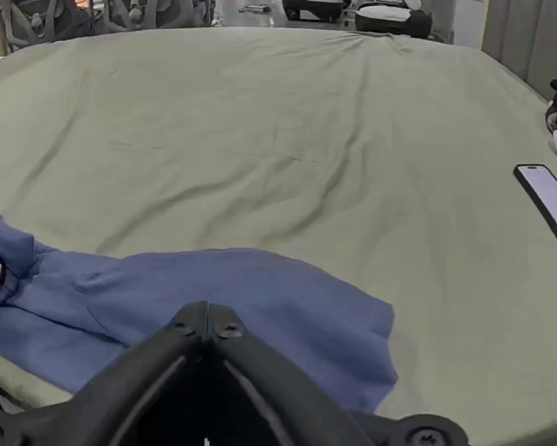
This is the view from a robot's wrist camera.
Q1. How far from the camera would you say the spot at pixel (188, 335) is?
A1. ~8.7 cm

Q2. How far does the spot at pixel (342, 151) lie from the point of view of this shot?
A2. ~42.4 cm

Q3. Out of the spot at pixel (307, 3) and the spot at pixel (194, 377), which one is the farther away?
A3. the spot at pixel (307, 3)

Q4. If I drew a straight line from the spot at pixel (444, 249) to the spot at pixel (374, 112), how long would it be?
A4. ~29.6 cm

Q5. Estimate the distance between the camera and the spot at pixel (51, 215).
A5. ~30.6 cm

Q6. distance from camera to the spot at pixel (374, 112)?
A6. ~51.4 cm

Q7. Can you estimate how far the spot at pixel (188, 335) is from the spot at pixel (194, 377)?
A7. ~1.3 cm

